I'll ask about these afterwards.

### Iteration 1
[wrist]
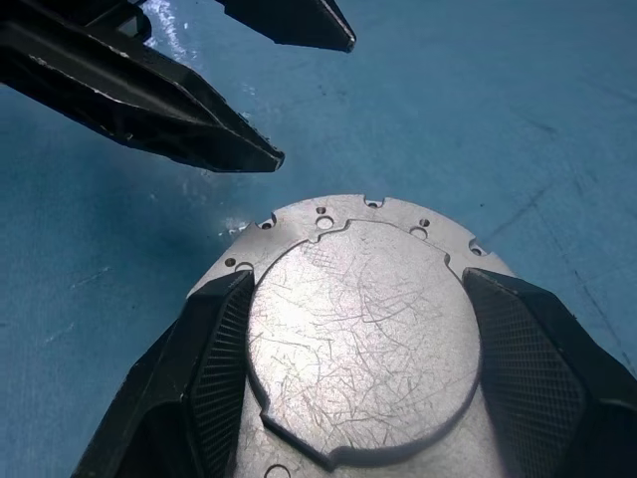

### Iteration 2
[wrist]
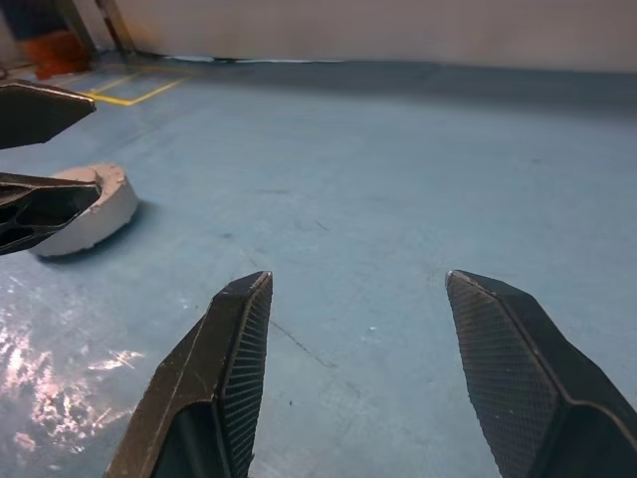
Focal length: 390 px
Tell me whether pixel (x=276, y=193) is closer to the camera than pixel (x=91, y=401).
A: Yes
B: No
B

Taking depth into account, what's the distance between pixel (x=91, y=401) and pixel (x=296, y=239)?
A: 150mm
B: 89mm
A

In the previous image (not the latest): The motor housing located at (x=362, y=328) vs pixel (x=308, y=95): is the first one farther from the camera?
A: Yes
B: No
B

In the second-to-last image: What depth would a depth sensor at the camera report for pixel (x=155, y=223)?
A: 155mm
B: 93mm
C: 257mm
A

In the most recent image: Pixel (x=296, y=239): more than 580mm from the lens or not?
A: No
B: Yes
A

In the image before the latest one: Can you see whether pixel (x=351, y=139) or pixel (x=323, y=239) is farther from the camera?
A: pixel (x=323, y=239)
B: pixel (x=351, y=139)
B

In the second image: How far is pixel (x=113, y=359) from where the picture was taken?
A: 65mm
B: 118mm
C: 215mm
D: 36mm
C

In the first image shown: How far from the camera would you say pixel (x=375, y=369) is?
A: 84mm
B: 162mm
A

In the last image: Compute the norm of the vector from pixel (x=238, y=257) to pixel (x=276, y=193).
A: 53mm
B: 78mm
B

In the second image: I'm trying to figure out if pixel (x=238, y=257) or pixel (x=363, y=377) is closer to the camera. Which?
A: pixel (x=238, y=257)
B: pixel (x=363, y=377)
B

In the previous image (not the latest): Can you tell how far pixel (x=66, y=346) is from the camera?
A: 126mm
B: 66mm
A

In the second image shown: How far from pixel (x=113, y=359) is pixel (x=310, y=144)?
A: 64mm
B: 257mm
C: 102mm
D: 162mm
B

